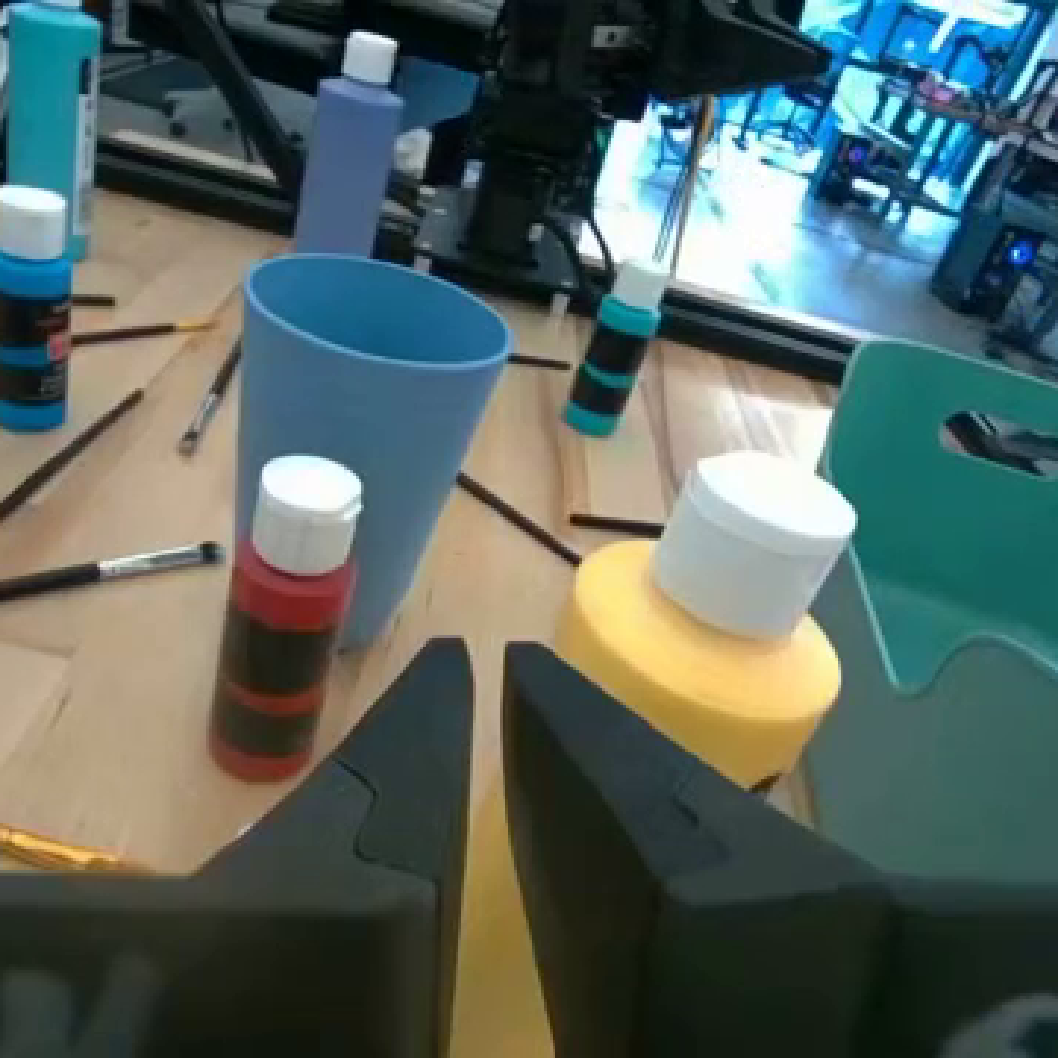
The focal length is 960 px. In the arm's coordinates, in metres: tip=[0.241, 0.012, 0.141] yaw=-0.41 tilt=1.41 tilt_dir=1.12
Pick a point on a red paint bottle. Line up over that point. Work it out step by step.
Red paint bottle: pixel (292, 571)
Going straight down, the gripper lands: below the image
Offset right in the image: about -0.026 m
Offset up in the image: about 0.122 m
Image right, in the arm's axes = (cos(yaw), sin(yaw)) = (cos(-0.41), sin(-0.41)) = (0.917, -0.399)
Image up, in the arm's axes = (-sin(yaw), cos(yaw)) = (0.399, 0.917)
Move = offset right * image right + offset up * image up = -0.026 * (0.917, -0.399) + 0.122 * (0.399, 0.917) = (0.025, 0.122) m
New position = tip + move = (0.241, 0.012) + (0.025, 0.122) = (0.266, 0.134) m
Distance to move = sqrt(0.025^2 + 0.122^2) = 0.125 m
Lined up to begin with (within 0.02 m)? 0.125 >= 0.02, so no
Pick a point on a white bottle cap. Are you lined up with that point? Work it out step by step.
White bottle cap: pixel (307, 512)
Going straight down, the gripper lands: below the image
Offset right in the image: about -0.025 m
Offset up in the image: about 0.122 m
Image right, in the arm's axes = (cos(yaw), sin(yaw)) = (cos(-0.41), sin(-0.41)) = (0.917, -0.399)
Image up, in the arm's axes = (-sin(yaw), cos(yaw)) = (0.399, 0.917)
Move = offset right * image right + offset up * image up = -0.025 * (0.917, -0.399) + 0.122 * (0.399, 0.917) = (0.026, 0.122) m
New position = tip + move = (0.241, 0.012) + (0.026, 0.122) = (0.267, 0.134) m
Distance to move = sqrt(0.026^2 + 0.122^2) = 0.125 m
Lined up (within 0.02 m)? 0.125 >= 0.02, so no
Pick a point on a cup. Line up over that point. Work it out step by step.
Cup: pixel (371, 412)
Going straight down, the gripper lands: below the image
Offset right in the image: about -0.012 m
Offset up in the image: about 0.168 m
Image right, in the arm's axes = (cos(yaw), sin(yaw)) = (cos(-0.41), sin(-0.41)) = (0.917, -0.399)
Image up, in the arm's axes = (-sin(yaw), cos(yaw)) = (0.399, 0.917)
Move = offset right * image right + offset up * image up = -0.012 * (0.917, -0.399) + 0.168 * (0.399, 0.917) = (0.056, 0.159) m
New position = tip + move = (0.241, 0.012) + (0.056, 0.159) = (0.297, 0.171) m
Distance to move = sqrt(0.056^2 + 0.159^2) = 0.169 m
Lined up to begin with (within 0.02 m)? 0.169 >= 0.02, so no
